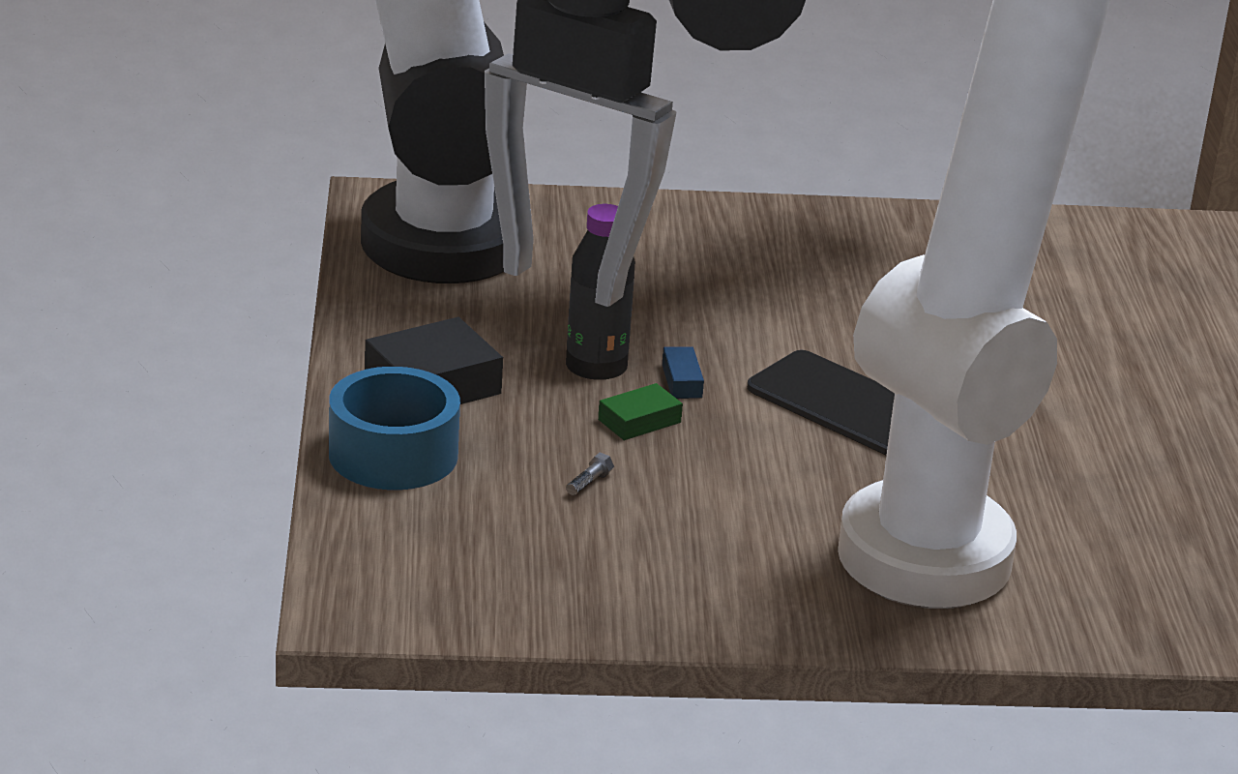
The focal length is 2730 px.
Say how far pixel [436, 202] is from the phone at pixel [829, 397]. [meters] approx 0.37 m
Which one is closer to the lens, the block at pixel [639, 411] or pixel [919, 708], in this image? It looks like the block at pixel [639, 411] is nearer.
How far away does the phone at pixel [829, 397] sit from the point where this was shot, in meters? Looks like 2.13 m.
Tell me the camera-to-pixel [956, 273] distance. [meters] About 1.81 m from the camera.
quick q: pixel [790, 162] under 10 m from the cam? Yes
